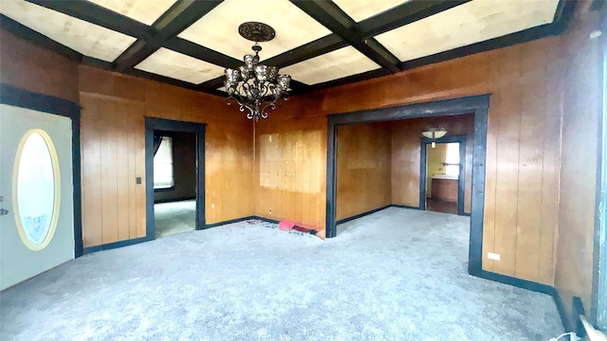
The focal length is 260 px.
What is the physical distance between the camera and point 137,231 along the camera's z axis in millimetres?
4324

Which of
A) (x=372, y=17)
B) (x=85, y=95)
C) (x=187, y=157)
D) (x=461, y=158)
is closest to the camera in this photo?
(x=372, y=17)

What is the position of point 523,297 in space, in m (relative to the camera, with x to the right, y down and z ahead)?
(2.28, 1.33, 2.69)

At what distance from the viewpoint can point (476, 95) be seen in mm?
3215

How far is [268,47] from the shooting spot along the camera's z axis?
313 cm

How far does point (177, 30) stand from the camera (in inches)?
103

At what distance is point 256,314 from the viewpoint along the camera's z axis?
234cm

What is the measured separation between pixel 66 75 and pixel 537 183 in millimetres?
5979

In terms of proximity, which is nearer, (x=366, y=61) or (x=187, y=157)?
(x=366, y=61)

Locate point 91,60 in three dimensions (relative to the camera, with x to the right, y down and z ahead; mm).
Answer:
(-3004, -1566, 3662)

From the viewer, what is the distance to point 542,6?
2.26 metres

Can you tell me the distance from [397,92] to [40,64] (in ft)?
15.2

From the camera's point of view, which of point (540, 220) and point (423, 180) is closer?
point (540, 220)

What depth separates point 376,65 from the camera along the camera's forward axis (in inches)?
143

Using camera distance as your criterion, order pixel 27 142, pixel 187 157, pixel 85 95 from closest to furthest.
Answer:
pixel 27 142 < pixel 85 95 < pixel 187 157

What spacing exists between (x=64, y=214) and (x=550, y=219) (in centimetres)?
587

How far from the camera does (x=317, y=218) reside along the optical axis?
5.04 m

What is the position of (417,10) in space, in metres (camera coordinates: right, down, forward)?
(1.01, -1.41, 2.27)

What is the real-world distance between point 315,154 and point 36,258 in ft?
13.6

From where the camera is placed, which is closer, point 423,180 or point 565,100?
point 565,100

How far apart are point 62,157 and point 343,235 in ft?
14.7

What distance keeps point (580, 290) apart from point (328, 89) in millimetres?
3994

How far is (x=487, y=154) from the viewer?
124 inches
